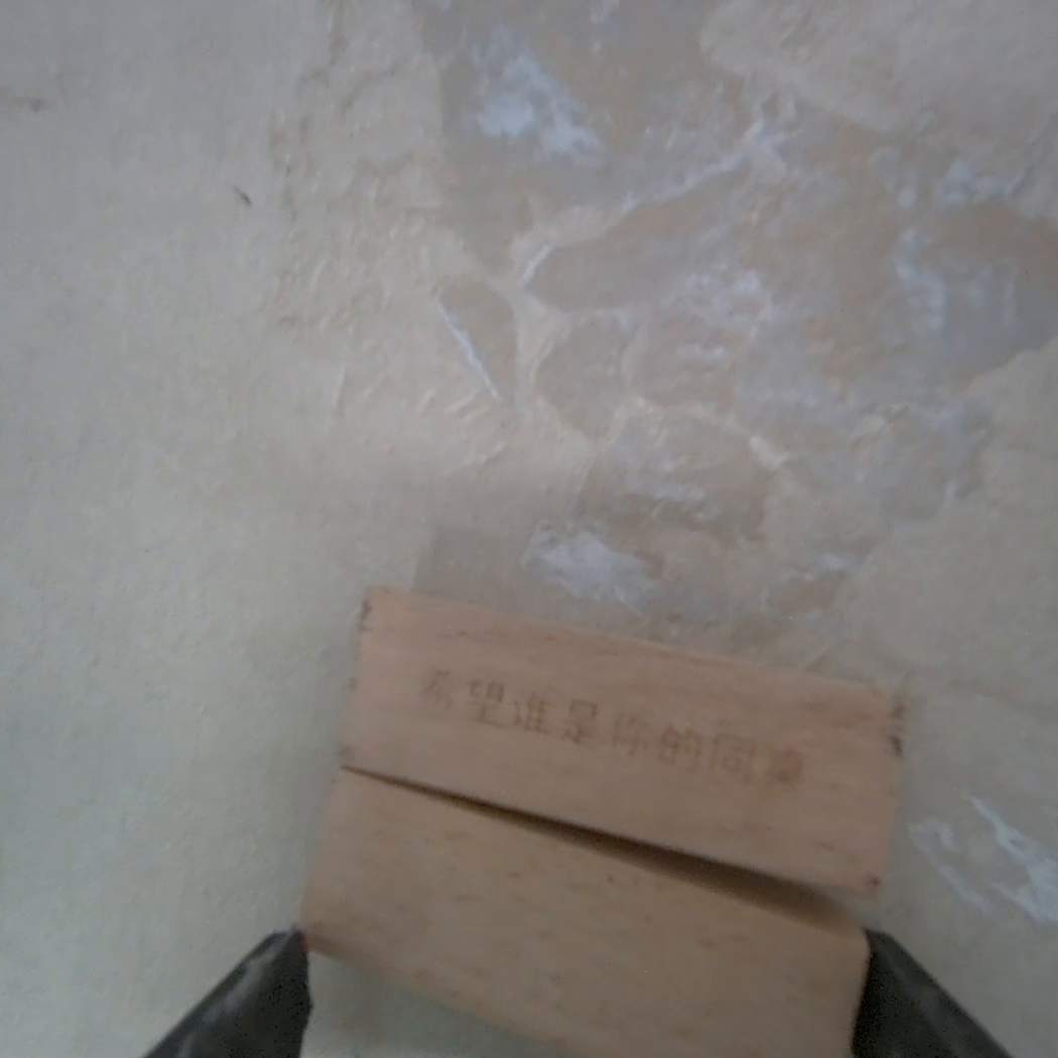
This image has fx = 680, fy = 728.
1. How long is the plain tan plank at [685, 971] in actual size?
approx. 74 mm
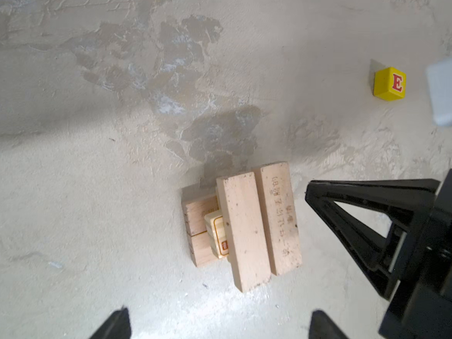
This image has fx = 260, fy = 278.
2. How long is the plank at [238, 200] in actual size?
approx. 74 mm
